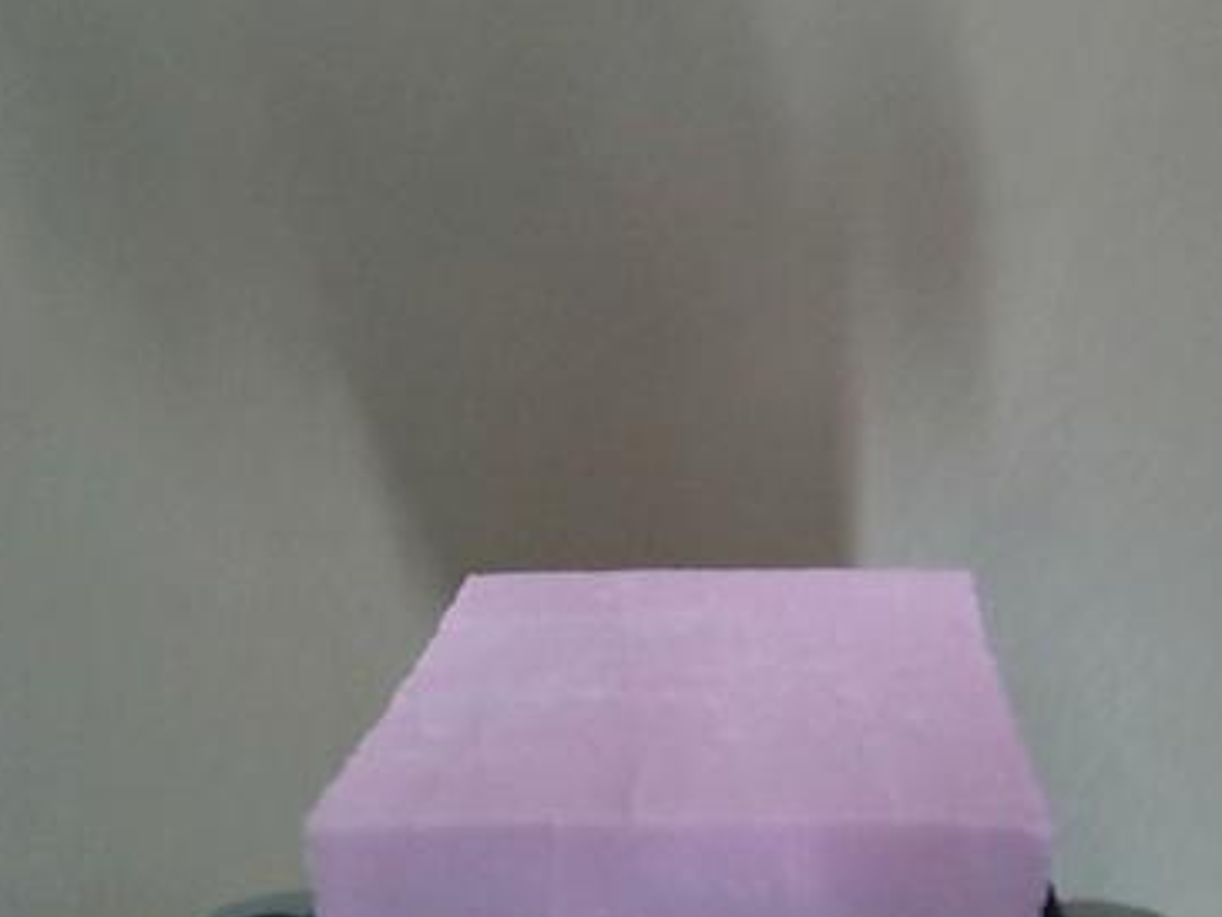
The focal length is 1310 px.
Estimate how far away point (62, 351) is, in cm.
20.2
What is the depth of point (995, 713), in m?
0.129
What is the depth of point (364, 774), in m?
0.117
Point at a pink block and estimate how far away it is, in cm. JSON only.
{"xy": [683, 854], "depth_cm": 11.0}
